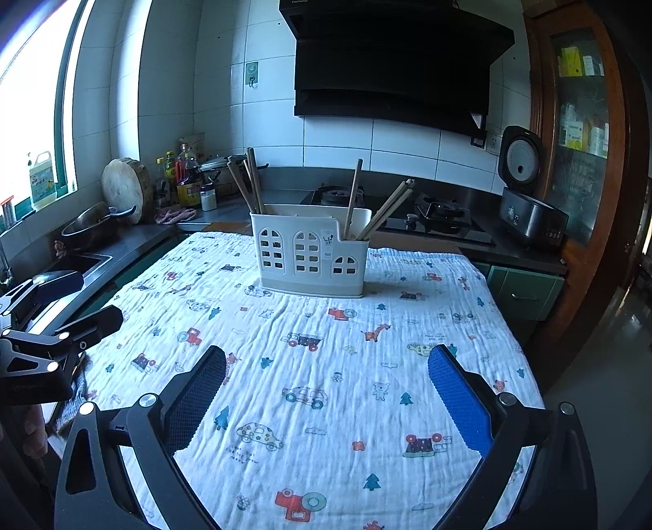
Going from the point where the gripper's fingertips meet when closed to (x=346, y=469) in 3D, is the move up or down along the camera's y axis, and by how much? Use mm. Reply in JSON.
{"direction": "down", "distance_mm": 152}

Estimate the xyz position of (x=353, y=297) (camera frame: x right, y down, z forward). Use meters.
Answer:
(0.051, 0.036, 0.442)

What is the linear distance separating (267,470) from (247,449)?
32 mm

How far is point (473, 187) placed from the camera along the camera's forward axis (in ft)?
3.513

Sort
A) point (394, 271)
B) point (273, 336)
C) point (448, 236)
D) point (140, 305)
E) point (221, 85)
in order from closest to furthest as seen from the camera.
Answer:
point (273, 336) < point (140, 305) < point (394, 271) < point (448, 236) < point (221, 85)

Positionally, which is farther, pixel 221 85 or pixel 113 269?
pixel 221 85

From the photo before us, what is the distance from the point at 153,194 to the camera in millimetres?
832

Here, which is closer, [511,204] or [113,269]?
[113,269]

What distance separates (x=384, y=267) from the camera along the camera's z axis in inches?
21.22

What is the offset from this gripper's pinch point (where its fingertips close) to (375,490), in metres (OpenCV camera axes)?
(0.047, 0.166, 0.042)

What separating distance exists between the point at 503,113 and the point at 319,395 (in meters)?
1.436

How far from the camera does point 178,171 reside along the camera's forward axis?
2.898 feet

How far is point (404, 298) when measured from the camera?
1.455 feet

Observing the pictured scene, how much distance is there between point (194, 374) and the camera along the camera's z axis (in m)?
0.083

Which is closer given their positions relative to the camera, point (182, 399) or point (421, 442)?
point (182, 399)

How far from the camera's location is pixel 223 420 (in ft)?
0.764

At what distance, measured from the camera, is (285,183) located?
3.953 ft

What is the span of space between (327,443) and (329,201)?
2.835 feet

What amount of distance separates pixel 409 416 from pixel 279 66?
140.6cm

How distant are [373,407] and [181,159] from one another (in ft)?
3.686

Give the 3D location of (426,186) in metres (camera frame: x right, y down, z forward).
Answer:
(0.496, -0.446, 1.100)

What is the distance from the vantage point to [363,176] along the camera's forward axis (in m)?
1.133

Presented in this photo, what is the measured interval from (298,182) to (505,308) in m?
1.093

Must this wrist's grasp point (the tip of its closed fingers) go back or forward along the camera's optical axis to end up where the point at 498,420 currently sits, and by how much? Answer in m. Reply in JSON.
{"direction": "back", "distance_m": 0.072}

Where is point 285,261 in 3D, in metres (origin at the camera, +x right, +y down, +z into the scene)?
(-0.067, -0.027, 0.421)

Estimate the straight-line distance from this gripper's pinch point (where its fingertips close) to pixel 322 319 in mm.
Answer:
260

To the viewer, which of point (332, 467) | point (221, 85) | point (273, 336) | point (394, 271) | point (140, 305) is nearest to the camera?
point (332, 467)
